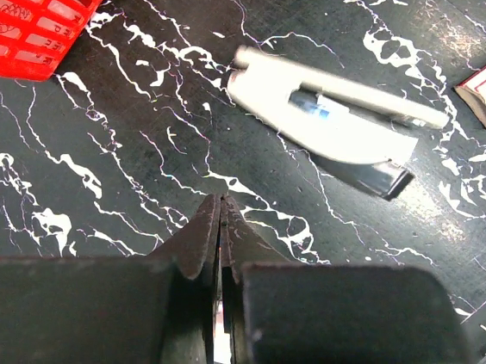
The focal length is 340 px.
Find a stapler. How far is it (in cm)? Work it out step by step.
Location: (361, 148)
Edges: (228, 91), (411, 153)
Size in the image = √((411 - 228)² + (153 - 91)²) = 193 px
True size ≈ 14.5 cm
Depth = focal length · true size / size in the image = 340 · 14.5 / 193 = 25.5 cm
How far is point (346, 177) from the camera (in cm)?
26.0
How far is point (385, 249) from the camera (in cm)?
25.8
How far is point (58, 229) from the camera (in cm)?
30.2
